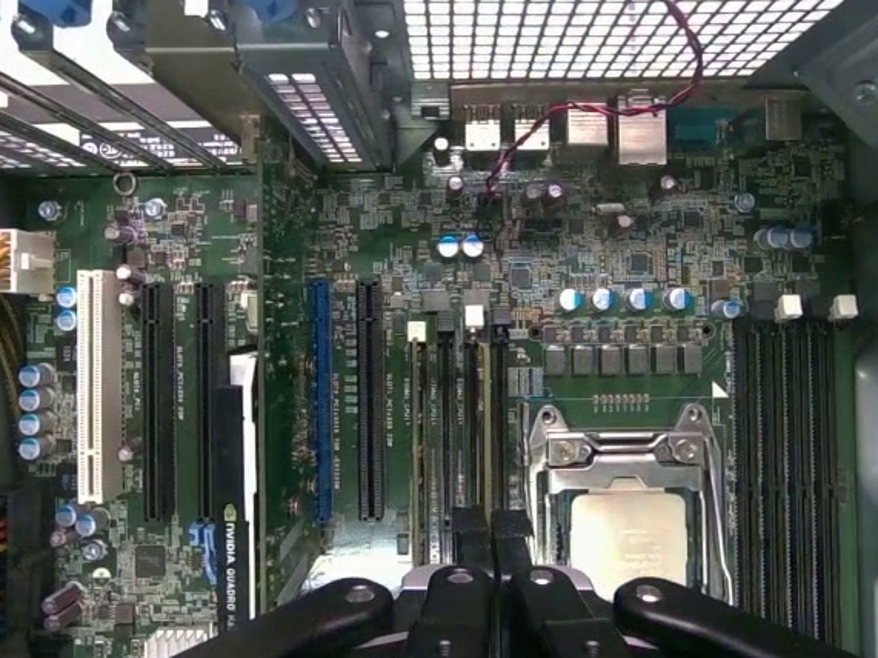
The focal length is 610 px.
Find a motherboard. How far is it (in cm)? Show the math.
Location: (597, 346)
Edge pixels: (42, 393), (849, 376)
Size in the image = sqrt((849 - 42)^2 + (393 - 376)^2) = 807 px
True size ≈ 31.1 cm
Depth = focal length * true size / size in the image = 610 * 31.1 / 807 = 23.5 cm
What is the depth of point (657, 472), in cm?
22.7
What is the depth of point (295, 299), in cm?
19.5
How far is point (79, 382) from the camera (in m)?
0.219
